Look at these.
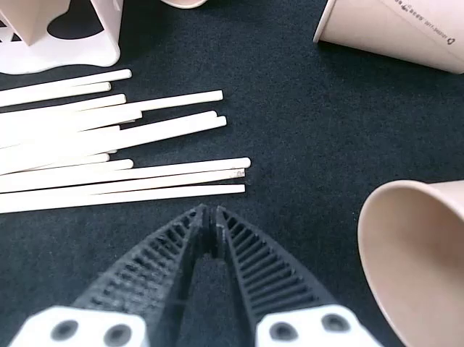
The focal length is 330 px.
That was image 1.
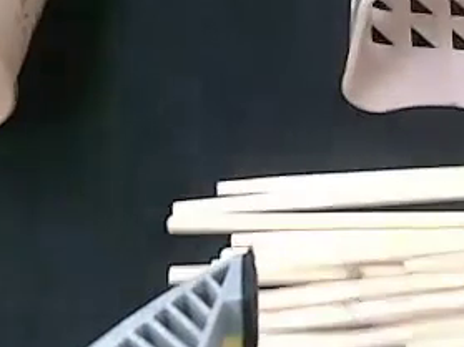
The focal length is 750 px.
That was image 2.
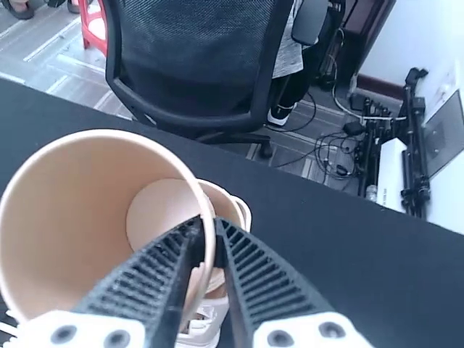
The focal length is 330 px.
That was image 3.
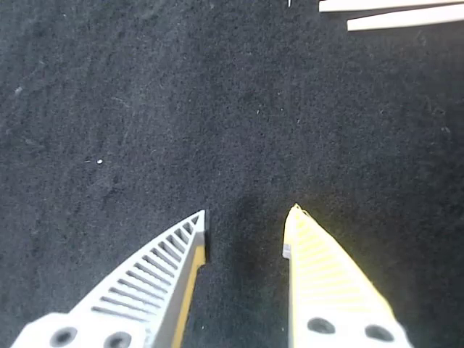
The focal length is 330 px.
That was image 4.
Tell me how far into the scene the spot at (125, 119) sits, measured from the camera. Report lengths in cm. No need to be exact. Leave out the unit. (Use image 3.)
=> 47
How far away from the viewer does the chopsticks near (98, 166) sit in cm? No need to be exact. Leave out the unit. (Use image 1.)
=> 19
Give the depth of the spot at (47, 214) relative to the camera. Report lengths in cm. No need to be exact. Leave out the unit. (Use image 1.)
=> 19
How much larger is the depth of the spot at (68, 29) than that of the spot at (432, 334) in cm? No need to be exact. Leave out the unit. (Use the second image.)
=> 5
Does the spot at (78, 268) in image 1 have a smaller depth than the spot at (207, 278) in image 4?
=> no
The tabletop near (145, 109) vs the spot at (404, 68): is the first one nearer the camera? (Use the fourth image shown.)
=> no
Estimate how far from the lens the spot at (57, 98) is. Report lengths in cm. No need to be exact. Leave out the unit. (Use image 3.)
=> 48
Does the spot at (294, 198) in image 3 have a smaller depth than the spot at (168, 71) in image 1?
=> no
